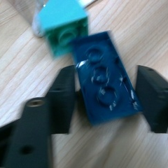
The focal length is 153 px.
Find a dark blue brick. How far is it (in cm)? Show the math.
Position in the image: (106, 87)
Opposite edges: (93, 35), (116, 117)
Apparent size = √((116 - 93)² + (117 - 35)²) = 85 px
Actual size ≈ 5.7 cm
Distance = focal length × actual size / apparent size = 153 × 5.7 / 85 = 10.3 cm
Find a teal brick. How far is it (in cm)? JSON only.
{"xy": [64, 29], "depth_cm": 9.7}
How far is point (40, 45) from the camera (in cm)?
12.6
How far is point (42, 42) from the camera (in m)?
0.127
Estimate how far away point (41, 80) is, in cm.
11.3
